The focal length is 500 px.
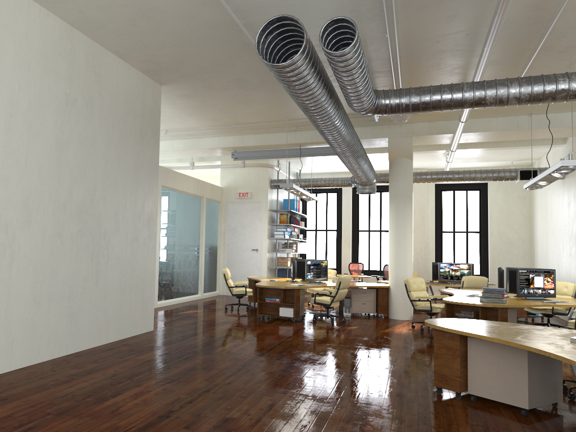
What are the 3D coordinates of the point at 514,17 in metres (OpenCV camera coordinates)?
(2.73, -2.45, 6.90)

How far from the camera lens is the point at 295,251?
17.3m

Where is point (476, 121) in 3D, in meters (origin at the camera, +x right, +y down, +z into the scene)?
(3.95, -2.04, 11.83)

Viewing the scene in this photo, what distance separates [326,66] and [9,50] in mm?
4854

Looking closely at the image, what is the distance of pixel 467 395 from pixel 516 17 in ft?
15.0

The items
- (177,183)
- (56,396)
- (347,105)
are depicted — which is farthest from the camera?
(177,183)

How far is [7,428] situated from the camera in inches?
144

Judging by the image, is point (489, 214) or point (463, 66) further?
point (489, 214)

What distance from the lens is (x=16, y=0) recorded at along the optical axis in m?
5.39

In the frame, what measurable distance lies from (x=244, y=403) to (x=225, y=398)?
0.23 m

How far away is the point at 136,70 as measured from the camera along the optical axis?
809 centimetres

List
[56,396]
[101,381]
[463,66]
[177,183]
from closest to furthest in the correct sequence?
1. [56,396]
2. [101,381]
3. [463,66]
4. [177,183]

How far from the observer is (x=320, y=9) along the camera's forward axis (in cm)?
636

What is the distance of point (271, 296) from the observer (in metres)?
11.2

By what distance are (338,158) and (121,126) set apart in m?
9.80

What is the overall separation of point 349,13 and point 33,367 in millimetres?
5792

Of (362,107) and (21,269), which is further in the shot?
(362,107)

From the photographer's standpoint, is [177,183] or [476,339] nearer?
[476,339]

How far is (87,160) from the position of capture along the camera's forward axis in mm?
6752

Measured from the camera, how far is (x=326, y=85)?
6.35m

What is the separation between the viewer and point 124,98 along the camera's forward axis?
7707 millimetres

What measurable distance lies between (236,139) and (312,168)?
5.76m

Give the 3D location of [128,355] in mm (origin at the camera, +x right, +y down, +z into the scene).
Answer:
(-2126, 1893, 6532)
